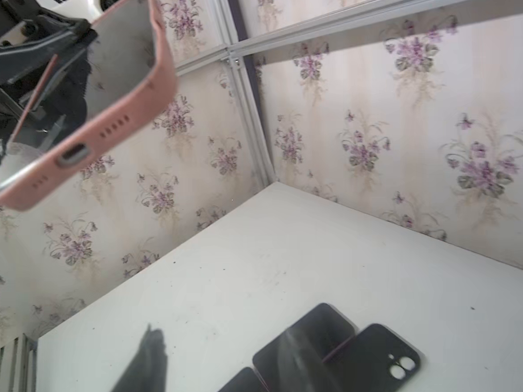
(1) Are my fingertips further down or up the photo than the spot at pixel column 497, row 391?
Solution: up
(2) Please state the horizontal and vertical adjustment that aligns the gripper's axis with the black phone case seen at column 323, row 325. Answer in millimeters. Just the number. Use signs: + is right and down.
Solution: [159, 313]
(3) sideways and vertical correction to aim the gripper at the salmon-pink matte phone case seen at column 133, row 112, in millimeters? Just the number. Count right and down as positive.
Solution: [-24, -63]
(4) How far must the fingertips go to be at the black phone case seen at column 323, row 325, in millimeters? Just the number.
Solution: 428
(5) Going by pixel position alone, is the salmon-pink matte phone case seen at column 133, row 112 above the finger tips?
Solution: yes
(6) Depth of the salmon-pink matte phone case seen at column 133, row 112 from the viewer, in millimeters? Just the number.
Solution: 87
